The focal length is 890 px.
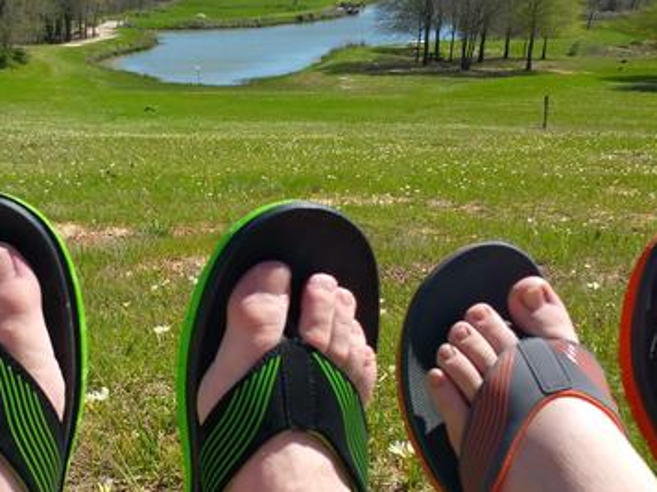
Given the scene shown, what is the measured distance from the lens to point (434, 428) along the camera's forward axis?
229cm

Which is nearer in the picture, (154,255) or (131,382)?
(131,382)

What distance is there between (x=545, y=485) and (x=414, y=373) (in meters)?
0.64

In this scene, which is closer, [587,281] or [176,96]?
[587,281]

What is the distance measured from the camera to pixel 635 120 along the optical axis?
107 ft

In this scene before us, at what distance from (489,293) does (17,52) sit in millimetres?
56578

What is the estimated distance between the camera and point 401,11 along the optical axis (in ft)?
215

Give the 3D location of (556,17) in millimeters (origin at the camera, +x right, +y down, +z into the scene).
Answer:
(14318, -14718, 60484)

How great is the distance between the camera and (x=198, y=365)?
2190mm

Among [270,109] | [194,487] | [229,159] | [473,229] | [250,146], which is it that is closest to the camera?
[194,487]

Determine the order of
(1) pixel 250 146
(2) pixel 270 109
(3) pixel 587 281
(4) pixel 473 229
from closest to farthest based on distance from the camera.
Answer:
(3) pixel 587 281, (4) pixel 473 229, (1) pixel 250 146, (2) pixel 270 109

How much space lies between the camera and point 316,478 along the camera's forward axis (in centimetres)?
185

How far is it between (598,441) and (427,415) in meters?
0.51

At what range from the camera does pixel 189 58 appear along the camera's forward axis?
70.9 meters

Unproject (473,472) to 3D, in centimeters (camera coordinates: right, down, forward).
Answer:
(30, 49, 201)

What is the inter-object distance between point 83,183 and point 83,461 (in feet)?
22.8

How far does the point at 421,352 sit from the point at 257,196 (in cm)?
595

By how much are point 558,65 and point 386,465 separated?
62846 mm

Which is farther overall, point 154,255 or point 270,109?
point 270,109

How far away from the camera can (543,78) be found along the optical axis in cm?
4829

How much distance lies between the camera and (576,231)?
6350 mm

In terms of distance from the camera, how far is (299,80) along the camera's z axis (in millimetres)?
51032

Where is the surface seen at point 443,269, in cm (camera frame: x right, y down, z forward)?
(31, 7, 253)
